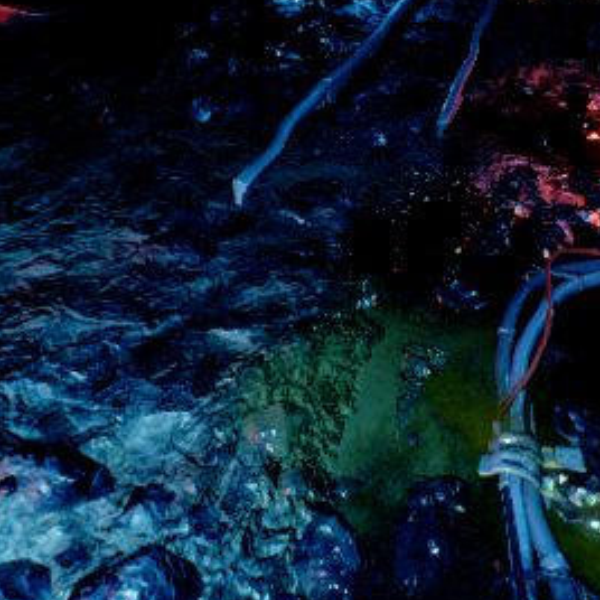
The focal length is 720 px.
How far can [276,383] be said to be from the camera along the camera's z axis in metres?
2.88

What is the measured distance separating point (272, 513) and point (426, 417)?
0.76 m

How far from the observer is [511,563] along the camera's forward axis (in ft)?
8.13

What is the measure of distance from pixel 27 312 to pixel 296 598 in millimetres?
1491

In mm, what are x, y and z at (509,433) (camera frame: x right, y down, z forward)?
(822, 491, 2838)

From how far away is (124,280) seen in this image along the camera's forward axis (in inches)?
125

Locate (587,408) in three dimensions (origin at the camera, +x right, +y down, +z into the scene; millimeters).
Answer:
(1237, 442, 3077)

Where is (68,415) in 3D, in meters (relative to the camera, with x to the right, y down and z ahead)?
(-0.76, 0.36, 2.63)

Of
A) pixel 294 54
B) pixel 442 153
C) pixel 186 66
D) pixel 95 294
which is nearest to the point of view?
pixel 95 294

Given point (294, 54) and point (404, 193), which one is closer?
point (404, 193)

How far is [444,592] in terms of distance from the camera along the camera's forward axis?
2.40m

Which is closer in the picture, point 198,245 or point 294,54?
point 198,245

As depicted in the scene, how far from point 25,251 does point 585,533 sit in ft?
8.11

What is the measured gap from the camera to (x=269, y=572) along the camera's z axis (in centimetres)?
235

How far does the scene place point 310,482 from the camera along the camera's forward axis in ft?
8.55

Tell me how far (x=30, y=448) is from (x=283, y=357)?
37.8 inches

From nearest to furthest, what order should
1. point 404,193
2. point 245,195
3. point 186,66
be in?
1. point 245,195
2. point 404,193
3. point 186,66

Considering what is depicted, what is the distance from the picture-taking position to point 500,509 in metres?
2.65

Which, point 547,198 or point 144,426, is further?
point 547,198

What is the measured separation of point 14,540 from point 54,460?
0.23 metres

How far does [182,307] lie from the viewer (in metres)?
3.10

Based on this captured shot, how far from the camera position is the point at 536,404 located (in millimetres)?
3056

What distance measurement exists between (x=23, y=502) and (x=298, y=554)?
83 centimetres
